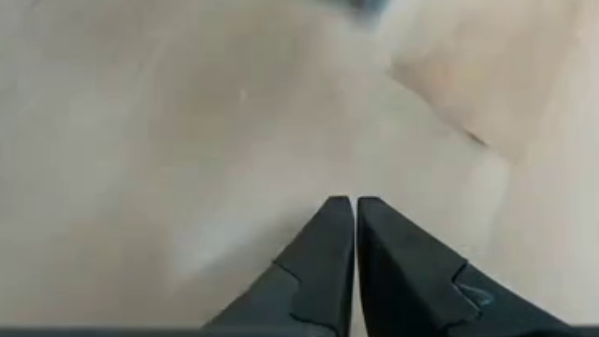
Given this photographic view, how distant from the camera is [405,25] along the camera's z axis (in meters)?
0.137

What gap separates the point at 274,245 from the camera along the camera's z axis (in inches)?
4.45

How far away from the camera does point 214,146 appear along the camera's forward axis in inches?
4.46

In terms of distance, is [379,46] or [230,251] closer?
[230,251]

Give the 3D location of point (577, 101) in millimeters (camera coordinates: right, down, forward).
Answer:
(82, -20, 152)

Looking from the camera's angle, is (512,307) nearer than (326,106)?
Yes

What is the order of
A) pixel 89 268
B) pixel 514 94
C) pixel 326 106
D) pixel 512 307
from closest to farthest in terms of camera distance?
1. pixel 512 307
2. pixel 89 268
3. pixel 326 106
4. pixel 514 94

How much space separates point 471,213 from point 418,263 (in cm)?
6.2

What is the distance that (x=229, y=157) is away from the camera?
0.114 metres

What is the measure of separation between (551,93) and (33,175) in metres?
0.135

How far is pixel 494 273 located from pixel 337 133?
0.052m

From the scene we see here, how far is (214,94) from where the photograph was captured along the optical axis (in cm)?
11.6

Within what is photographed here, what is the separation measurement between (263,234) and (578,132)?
9.9 cm

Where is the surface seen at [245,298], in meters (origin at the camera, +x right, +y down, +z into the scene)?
(-0.007, 0.016, 0.066)

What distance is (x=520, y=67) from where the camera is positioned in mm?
148

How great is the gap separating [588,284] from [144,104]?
0.395ft

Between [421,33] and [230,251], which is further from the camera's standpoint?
[421,33]

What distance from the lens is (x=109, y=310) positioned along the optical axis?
0.329 feet

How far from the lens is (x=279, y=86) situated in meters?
0.121

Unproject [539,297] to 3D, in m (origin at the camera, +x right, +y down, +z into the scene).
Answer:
(0.060, 0.032, 0.133)

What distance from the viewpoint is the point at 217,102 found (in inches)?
4.55

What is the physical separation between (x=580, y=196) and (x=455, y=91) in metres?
0.046

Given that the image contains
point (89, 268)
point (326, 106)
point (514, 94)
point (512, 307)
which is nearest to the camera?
point (512, 307)
